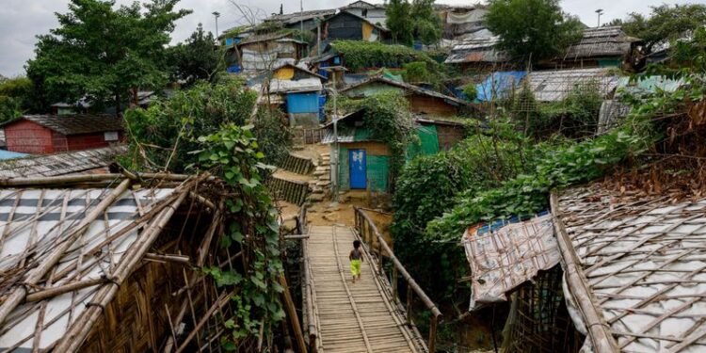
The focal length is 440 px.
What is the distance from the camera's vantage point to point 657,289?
320 centimetres

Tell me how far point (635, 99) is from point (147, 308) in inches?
298

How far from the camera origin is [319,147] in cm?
2156

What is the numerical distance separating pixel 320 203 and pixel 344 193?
102 cm

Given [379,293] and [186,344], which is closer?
[186,344]

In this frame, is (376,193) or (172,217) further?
(376,193)

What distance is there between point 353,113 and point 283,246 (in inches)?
358

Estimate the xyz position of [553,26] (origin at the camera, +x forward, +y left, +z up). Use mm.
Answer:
(25484, -11732, 8737)

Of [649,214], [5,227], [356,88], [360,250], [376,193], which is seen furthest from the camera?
[356,88]

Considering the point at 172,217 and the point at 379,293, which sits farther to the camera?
the point at 379,293

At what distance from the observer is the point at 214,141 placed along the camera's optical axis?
180 inches

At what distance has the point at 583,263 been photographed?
3.87 m

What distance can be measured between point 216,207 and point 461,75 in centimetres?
2690

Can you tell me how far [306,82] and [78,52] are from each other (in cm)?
1086

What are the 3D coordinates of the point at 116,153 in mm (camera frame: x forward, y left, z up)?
(16031, 8694, 830)

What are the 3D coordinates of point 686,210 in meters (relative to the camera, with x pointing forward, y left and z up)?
(4.35, -3.32, -0.34)

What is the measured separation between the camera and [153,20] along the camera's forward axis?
2173cm

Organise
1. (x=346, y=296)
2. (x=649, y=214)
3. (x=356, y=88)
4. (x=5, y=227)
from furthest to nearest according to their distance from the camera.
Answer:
(x=356, y=88)
(x=346, y=296)
(x=649, y=214)
(x=5, y=227)

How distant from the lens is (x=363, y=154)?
54.0 ft

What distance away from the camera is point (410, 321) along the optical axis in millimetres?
7785

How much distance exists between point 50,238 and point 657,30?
3439 centimetres

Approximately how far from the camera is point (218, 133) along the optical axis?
466 cm

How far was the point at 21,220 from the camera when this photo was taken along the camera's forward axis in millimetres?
3682
